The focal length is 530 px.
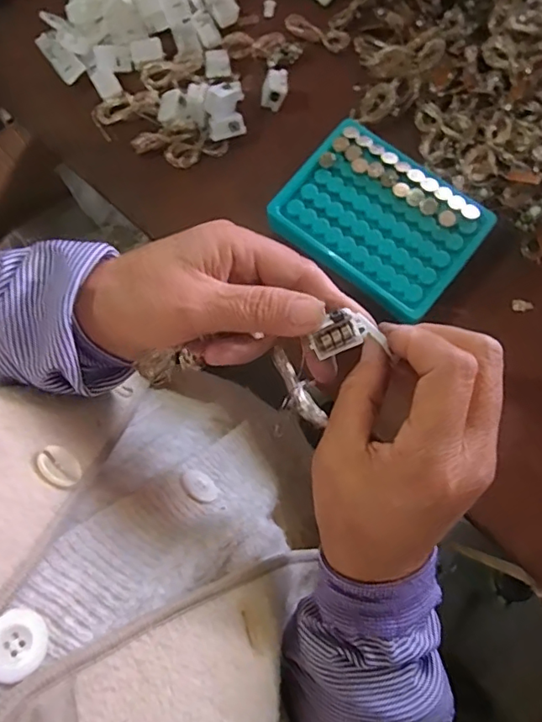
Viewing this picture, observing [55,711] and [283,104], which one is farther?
[283,104]

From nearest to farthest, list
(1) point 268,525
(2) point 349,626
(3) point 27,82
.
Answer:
1. (2) point 349,626
2. (1) point 268,525
3. (3) point 27,82

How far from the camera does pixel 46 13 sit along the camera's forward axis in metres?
0.457

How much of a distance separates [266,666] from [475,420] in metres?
0.151

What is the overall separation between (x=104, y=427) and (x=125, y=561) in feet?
0.276

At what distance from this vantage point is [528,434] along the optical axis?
1.182 ft

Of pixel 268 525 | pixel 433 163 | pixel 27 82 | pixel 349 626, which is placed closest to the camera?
pixel 349 626

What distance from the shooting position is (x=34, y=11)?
1.509 feet

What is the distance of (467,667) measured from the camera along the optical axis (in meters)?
0.890

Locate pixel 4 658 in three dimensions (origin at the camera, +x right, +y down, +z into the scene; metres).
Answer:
(-0.098, 0.110, 0.198)

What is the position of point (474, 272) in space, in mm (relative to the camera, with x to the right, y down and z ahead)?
(151, -65, 382)

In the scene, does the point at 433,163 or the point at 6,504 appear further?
the point at 433,163

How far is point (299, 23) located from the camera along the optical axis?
1.446ft

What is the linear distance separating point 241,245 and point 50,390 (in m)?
0.124

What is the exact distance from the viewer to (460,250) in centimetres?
35.7

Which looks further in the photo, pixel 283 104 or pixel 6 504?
pixel 283 104

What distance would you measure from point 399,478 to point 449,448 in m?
0.024

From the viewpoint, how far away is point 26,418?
26.4cm

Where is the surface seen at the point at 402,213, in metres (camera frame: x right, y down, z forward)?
(0.094, -0.104, 0.369)

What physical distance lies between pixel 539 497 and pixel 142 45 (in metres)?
0.462

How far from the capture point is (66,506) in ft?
0.813

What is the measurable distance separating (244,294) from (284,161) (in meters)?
0.226

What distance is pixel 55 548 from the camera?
236 millimetres
